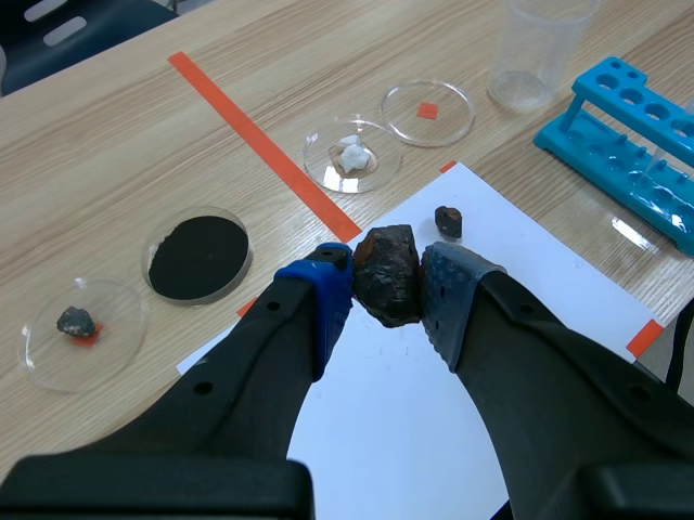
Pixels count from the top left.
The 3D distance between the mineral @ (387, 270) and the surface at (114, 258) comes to 30.4 cm.
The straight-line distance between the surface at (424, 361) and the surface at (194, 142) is 30.3 cm.
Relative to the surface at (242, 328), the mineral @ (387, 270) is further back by 4.6 cm.
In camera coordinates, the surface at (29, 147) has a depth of 42.3 cm.
